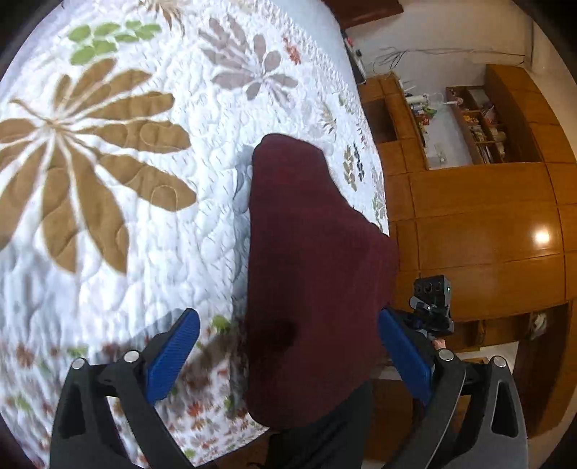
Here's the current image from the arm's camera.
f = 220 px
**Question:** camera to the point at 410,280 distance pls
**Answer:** 1385 mm

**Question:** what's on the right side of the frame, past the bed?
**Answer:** That's brown wooden furniture with panels and an open shelf.

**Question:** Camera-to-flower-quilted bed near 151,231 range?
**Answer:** 102 mm

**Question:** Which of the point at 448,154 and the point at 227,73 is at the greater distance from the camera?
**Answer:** the point at 448,154

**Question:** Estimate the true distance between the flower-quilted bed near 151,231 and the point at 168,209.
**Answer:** 16 mm

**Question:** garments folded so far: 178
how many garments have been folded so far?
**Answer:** 178 garments

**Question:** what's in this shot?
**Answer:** A gripper's two blue-padded fingers are over a bed with a floral quilted cover, with a dark maroon piece of cloth at the bed's edge and wooden furniture beyond it.

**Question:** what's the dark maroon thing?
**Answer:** It's a piece of cloth, maybe a folded garment.

